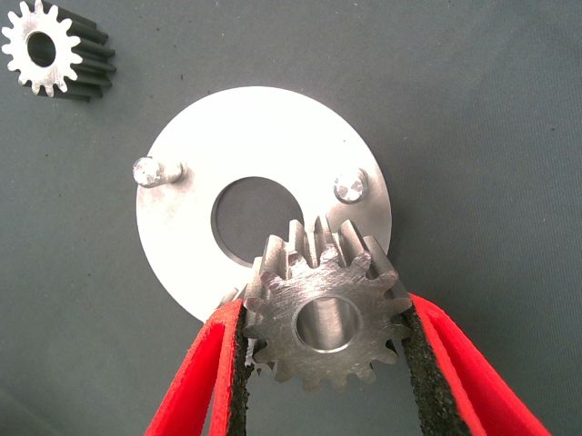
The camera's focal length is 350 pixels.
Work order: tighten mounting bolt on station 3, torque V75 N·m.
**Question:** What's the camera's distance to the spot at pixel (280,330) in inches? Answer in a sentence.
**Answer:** The camera is 3.3 inches from the spot at pixel (280,330).

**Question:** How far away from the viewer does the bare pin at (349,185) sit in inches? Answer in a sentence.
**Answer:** It's roughly 5.9 inches from the lens.

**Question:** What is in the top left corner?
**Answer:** It is a small metal gear with a hole through its centre.

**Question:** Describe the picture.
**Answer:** A gripper with red fingers holds a metal gear over a round silver plate with upright pins, while another gear sits off to the side.

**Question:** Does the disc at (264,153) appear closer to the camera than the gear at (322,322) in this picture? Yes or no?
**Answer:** No.

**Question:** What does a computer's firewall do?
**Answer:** It filters network traffic to block unwanted connections.

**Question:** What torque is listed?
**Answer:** The listed torque is V75 N·m.

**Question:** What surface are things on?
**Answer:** A plain dark grey surface

